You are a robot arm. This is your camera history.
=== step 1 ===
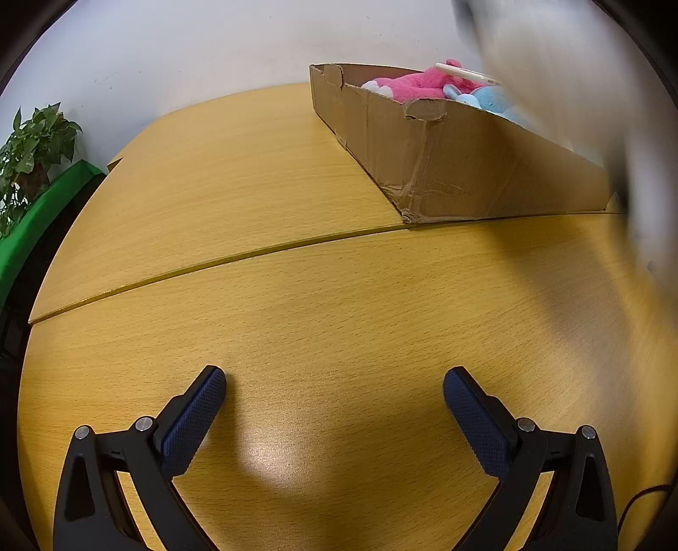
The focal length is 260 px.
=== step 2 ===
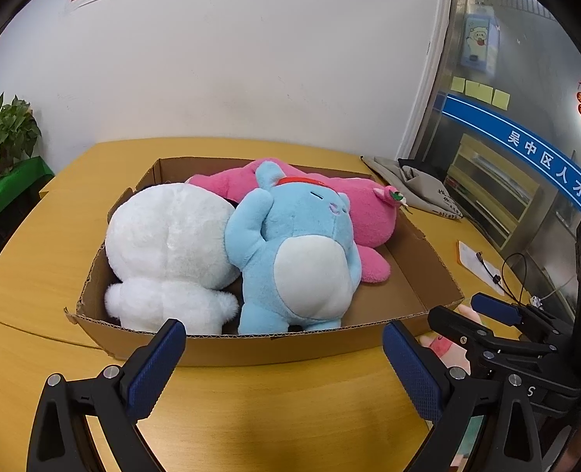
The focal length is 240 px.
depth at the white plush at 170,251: 0.186 meters
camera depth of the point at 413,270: 0.364 meters
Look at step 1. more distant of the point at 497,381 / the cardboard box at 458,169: the cardboard box at 458,169
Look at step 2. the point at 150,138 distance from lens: 0.729 meters
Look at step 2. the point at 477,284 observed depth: 0.424 meters
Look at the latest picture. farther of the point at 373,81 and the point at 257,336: the point at 373,81
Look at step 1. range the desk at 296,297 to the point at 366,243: 0.062 meters
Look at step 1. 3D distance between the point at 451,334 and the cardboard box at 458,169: 0.106 meters
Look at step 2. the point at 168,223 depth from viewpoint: 0.191 meters
